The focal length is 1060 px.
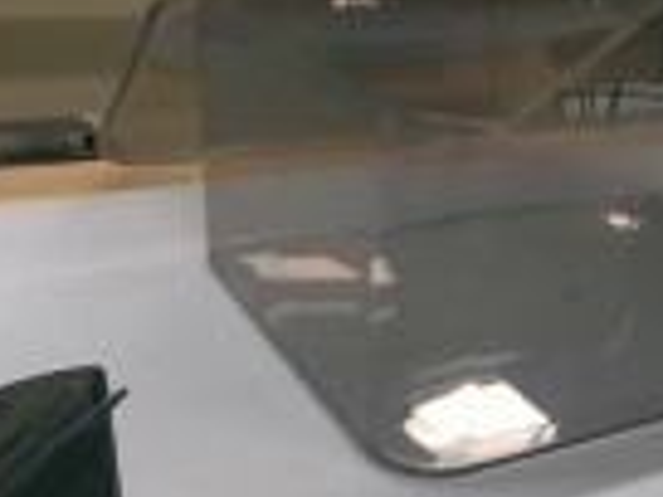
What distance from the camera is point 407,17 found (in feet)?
1.327

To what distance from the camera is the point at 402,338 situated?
0.851ft

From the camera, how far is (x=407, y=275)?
252mm

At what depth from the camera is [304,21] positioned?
0.389 m

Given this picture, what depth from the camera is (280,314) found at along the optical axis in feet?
1.073

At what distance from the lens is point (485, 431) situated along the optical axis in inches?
10.84

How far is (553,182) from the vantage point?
0.830 feet

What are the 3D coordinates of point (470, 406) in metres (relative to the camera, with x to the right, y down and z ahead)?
(0.036, 0.041, 0.270)

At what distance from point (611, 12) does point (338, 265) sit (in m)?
0.229

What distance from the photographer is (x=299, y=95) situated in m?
0.283

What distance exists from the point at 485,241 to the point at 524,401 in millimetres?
51

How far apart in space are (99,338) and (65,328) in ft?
0.043

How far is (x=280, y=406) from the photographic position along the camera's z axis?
1.013 ft

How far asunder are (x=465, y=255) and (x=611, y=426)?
8.0 cm

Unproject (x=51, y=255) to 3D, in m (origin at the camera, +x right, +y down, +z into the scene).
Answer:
(-0.097, 0.004, 0.398)

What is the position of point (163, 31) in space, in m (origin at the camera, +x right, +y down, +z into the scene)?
(-0.057, -0.076, 0.399)
